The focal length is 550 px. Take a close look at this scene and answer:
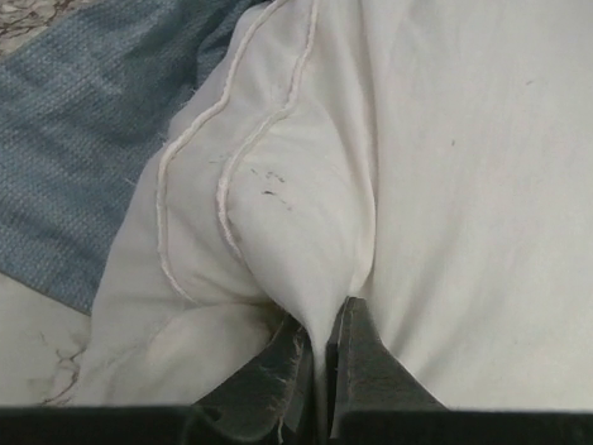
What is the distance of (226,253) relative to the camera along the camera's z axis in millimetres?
137

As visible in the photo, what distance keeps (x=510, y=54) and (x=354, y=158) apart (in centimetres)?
8.3

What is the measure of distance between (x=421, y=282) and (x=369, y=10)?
3.84 inches

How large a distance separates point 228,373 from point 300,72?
0.097 m

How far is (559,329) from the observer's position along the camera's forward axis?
159 millimetres

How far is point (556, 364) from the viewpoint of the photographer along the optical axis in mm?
154

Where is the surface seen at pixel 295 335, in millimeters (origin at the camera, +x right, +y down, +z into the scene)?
(0, 23, 113)

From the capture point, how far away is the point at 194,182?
0.149 m

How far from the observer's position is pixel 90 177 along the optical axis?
0.308 meters

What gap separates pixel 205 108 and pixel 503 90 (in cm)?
10.3

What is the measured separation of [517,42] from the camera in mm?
201

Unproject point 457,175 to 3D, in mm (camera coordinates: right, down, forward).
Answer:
(51, -15, 169)

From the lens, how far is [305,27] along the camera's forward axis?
0.188 meters

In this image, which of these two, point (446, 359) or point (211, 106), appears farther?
point (211, 106)

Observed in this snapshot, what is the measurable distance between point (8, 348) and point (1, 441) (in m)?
0.284

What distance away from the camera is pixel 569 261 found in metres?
0.171

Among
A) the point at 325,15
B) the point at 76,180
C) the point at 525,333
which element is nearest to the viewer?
the point at 525,333

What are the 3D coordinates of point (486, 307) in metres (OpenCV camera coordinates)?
(0.055, 0.025, 0.153)

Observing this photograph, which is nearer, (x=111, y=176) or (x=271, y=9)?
(x=271, y=9)

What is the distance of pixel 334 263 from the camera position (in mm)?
138

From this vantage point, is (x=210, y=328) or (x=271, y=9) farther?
(x=271, y=9)

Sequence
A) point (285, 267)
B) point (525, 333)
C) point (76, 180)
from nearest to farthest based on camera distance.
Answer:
point (285, 267), point (525, 333), point (76, 180)
